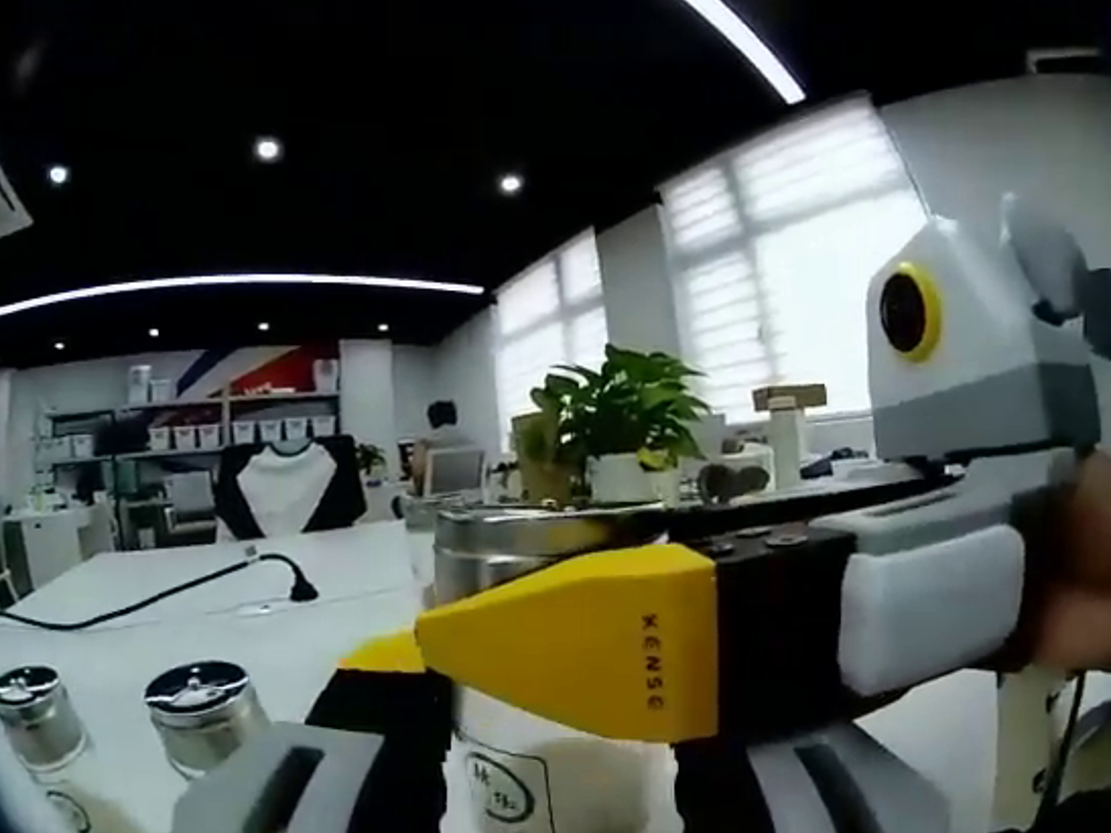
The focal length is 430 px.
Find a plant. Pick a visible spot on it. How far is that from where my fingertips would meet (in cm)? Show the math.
Where the fingertips would meet: pixel (553, 608), depth ~ 12.4 cm
Plant: pixel (636, 405), depth ~ 82.1 cm
Ahead = object depth - fingertip depth = 82.1 - 12.4 = 69.7 cm
Right of the fingertips ~ 14.8 cm
Down from the fingertips ~ -12.5 cm
Distance = sqrt(ahead**2 + right**2 + down**2) = sqrt(69.7**2 + 14.8**2 + (-12.5)**2) = 72.3 cm
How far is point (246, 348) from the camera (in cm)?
399.9
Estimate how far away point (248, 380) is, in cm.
398.8
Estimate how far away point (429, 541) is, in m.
0.322
